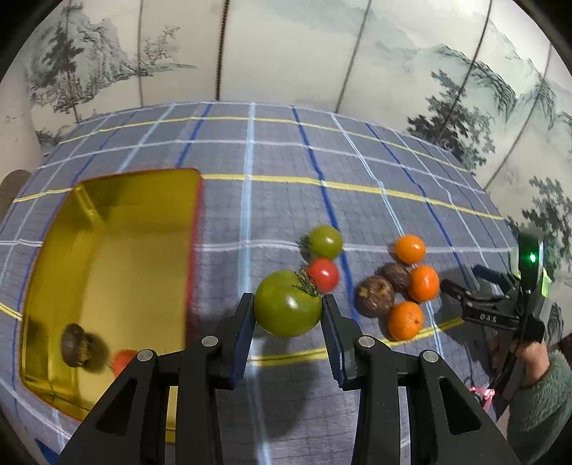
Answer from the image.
how about point (164,217), is it farther than 500 millimetres from the camera
Answer yes or no. Answer: no
How far are the large green tomato at pixel (288,308) and the gold tin at pixel (107,265) from each other, in mm? Just the number. Answer: 198
If I'm looking through this camera, how far away is point (349,399), in mm? Just the number. Answer: 141
Who's closer to the camera, point (393,364) or point (290,426)? Answer: point (393,364)
Work out how far the large green tomato at pixel (288,308) is from the camera's viewpoint. In mm, please. Just the number. Answer: 101
Need depth of the gold tin at pixel (107,265) from the camera. In mm, please. Just the number. Answer: 170
depth of point (228,123)
In mm, please. Just the number. Answer: 381
Can you tell me which is farther away, point (237,194) or point (121,261)? Answer: point (237,194)
